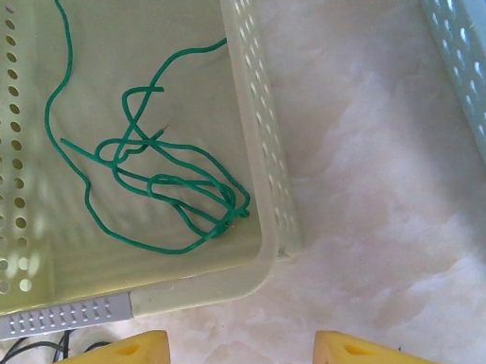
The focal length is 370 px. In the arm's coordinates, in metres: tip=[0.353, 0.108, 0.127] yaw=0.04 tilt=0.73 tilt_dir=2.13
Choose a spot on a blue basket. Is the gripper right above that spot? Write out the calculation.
Blue basket: at (476, 101)
Spot straight below the gripper: (329, 308)
Error right in the image: about 0.072 m
Error up in the image: about 0.087 m
Image right, in the arm's axes = (cos(yaw), sin(yaw)) = (cos(0.04), sin(0.04)) = (0.999, 0.040)
Image up, in the arm's axes = (-sin(yaw), cos(yaw)) = (-0.040, 0.999)
Move = error right * image right + error up * image up = 0.072 * (0.999, 0.040) + 0.087 * (-0.040, 0.999) = (0.068, 0.090) m
New position = tip + move = (0.353, 0.108) + (0.068, 0.090) = (0.421, 0.198) m
Distance to move = sqrt(0.068^2 + 0.090^2) = 0.113 m
Lined up (within 0.02 m)? 0.113 >= 0.02, so no
